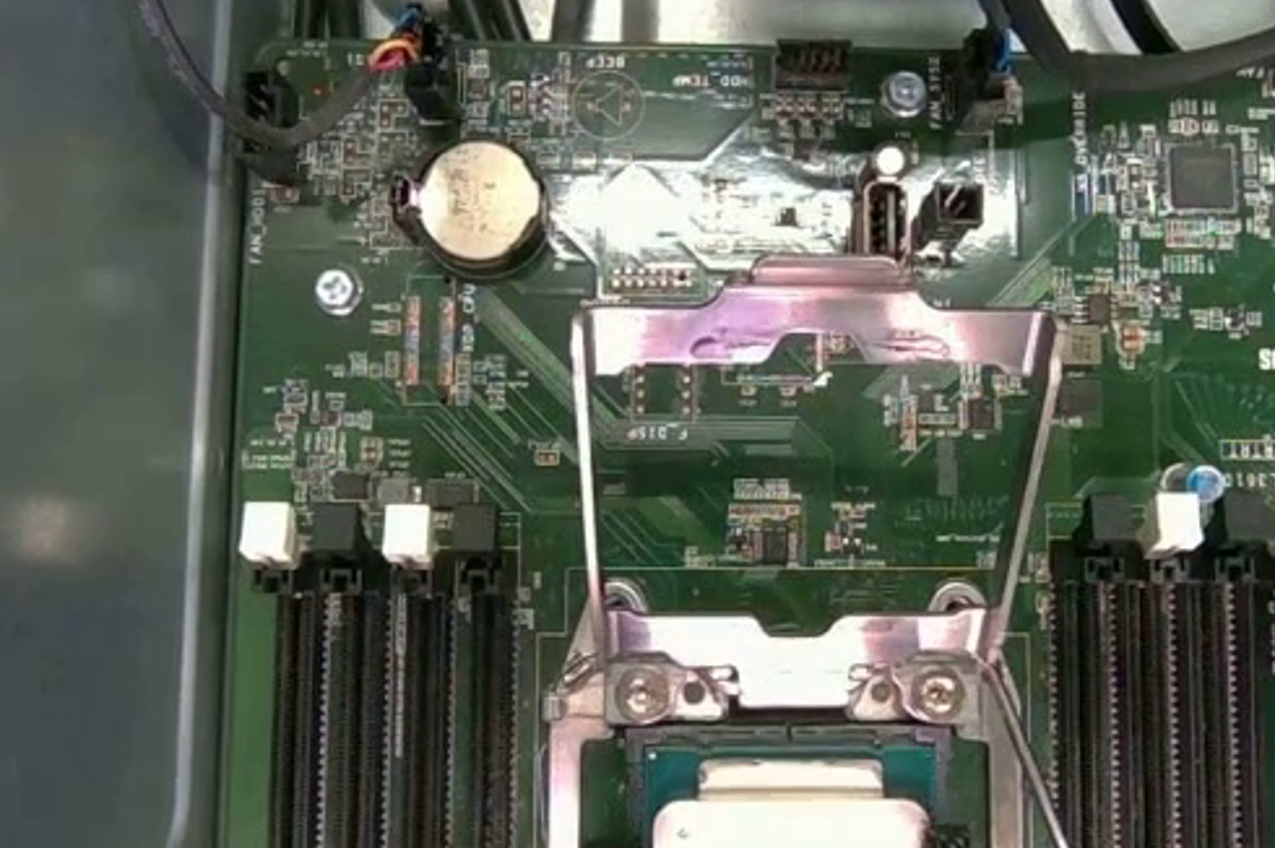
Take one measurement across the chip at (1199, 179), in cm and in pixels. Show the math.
Real size: about 1.2 cm
Opposite edges: (1169, 179), (1237, 179)
Size in the image = 1237 - 1169 = 68 px
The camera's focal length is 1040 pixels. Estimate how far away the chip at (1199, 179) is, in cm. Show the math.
Distance = focal length * real size / size in the image = 1040 * 1.2 / 68 = 18.4 cm
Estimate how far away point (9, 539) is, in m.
0.117
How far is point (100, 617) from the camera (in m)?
0.136
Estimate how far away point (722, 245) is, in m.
0.174
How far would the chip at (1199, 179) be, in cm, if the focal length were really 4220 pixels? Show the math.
Distance = focal length * real size / size in the image = 4220 * 1.2 / 68 = 74.5 cm
